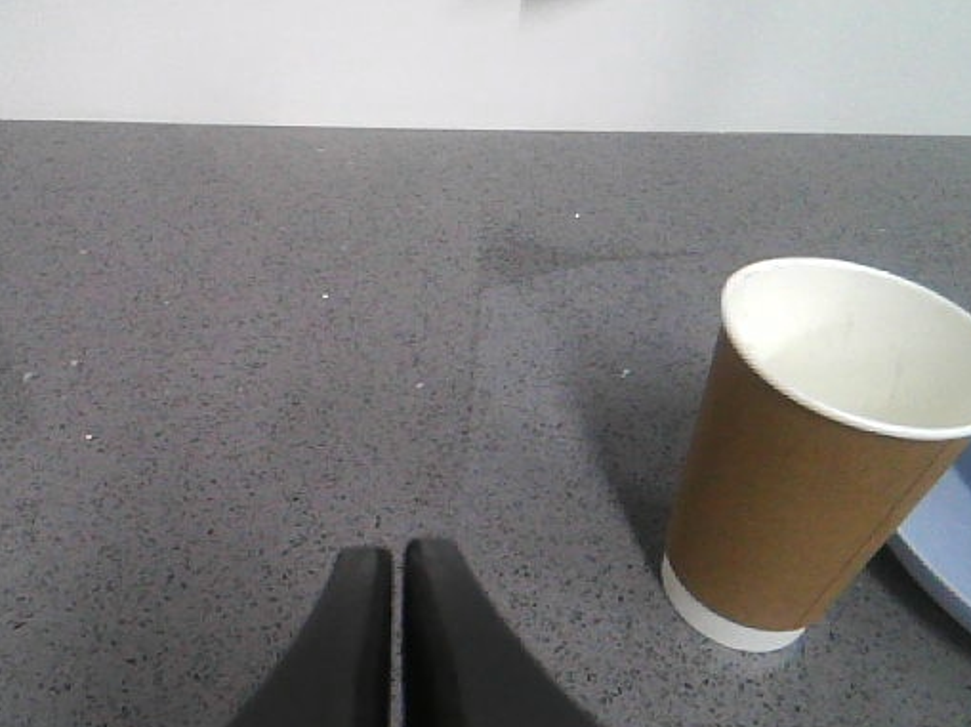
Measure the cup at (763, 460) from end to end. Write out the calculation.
Real span ≈ 14.1 cm
Opposite edges: (662, 572), (921, 287)
Span in pixels = √((921 − 662)² + (572 − 287)²) = 385 px
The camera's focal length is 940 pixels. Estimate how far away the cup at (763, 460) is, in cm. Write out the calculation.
Distance from the camera = focal length × real span / span in pixels = 940 × 14.1 / 385 = 34.4 cm
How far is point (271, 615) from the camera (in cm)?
34.9
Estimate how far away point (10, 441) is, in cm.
41.3
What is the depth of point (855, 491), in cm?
29.3
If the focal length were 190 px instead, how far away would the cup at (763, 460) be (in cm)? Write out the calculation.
Distance from the camera = focal length × real span / span in pixels = 190 × 14.1 / 385 = 7.0 cm
